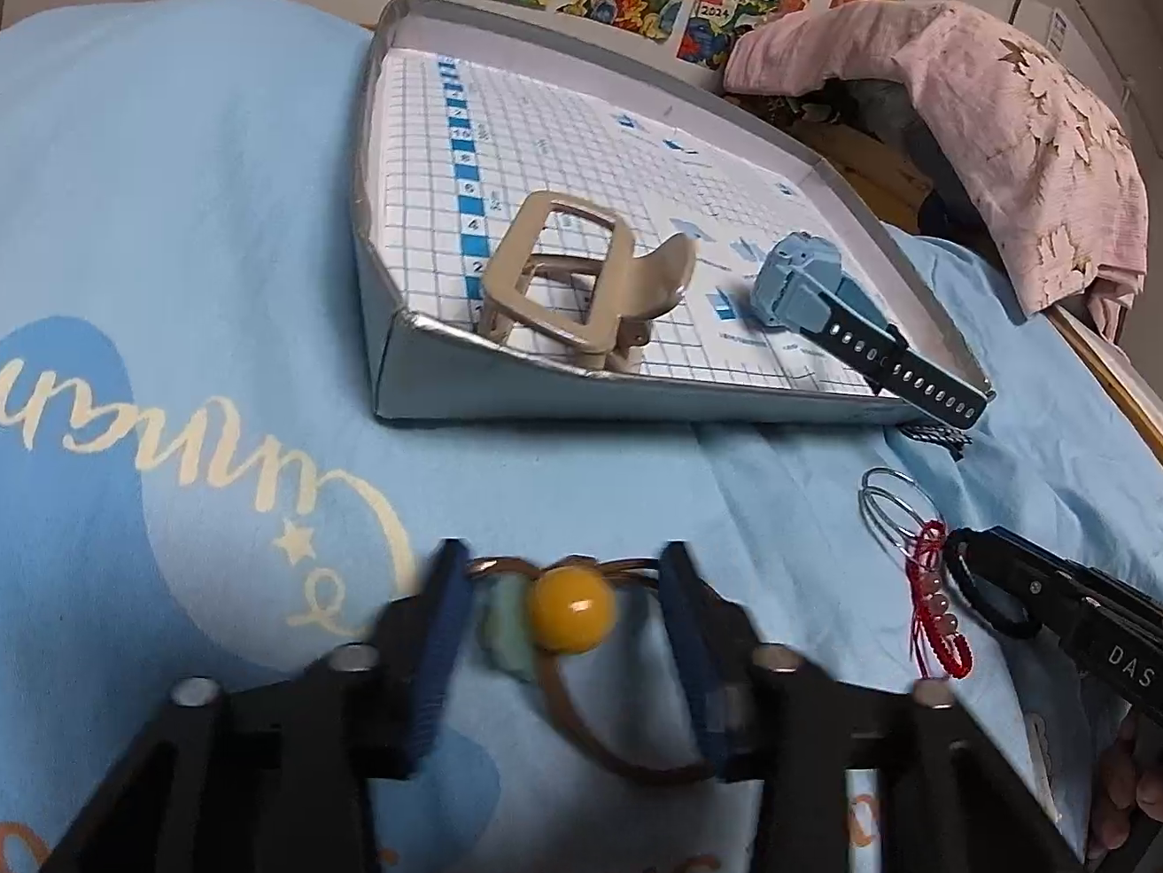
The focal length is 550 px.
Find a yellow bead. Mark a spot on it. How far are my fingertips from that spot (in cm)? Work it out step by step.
Where the fingertips would meet: pixel (562, 560), depth ≈ 13.1 cm
Yellow bead: pixel (571, 609), depth ≈ 10.1 cm
Ahead = object depth - fingertip depth = 10.1 - 13.1 = -3.0 cm
Right of the fingertips ≈ 0.2 cm
Down from the fingertips ≈ 0.2 cm
Distance = √(ahead² + right² + down²) = √((-3.0)² + 0.2² + 0.2²) = 3.0 cm
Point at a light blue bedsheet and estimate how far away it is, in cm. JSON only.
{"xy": [131, 244], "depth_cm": 10.6}
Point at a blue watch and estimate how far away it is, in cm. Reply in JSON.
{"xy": [831, 306], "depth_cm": 18.9}
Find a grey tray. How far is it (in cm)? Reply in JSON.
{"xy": [618, 412], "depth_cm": 15.1}
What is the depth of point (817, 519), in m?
0.168
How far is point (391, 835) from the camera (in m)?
0.071
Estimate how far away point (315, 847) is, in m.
0.043
